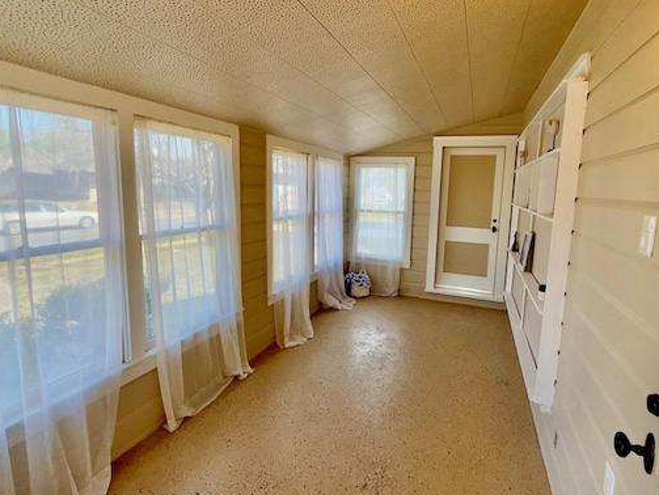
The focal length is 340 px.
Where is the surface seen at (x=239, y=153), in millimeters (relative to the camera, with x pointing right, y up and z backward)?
(-696, 749, -2686)

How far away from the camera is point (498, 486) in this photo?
1799 millimetres

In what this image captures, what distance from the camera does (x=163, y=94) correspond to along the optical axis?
74.7 inches

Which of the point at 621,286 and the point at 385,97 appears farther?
the point at 385,97

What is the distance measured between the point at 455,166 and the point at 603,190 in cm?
325

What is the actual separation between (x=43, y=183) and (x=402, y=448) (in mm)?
2295

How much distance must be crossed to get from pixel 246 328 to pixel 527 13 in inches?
114

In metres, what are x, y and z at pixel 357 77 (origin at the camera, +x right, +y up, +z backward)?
(0.18, 1.02, -1.96)

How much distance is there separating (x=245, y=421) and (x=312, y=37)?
2.30 metres

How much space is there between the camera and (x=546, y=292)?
64.3 inches

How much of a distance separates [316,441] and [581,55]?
8.39 ft

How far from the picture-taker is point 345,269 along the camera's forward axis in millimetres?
4940

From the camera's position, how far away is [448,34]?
62.1 inches

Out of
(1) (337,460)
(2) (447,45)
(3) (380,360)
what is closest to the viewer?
(2) (447,45)

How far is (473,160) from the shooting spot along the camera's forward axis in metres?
4.15

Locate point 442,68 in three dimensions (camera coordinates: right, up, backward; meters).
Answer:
(0.72, 1.14, -2.03)

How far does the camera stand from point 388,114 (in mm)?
2919

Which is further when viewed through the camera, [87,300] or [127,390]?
[127,390]

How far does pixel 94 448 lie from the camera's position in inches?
74.0

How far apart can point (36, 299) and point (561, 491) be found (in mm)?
2514

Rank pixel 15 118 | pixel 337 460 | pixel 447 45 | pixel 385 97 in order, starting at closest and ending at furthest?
1. pixel 15 118
2. pixel 447 45
3. pixel 337 460
4. pixel 385 97

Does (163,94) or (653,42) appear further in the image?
(163,94)

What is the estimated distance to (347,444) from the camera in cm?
212
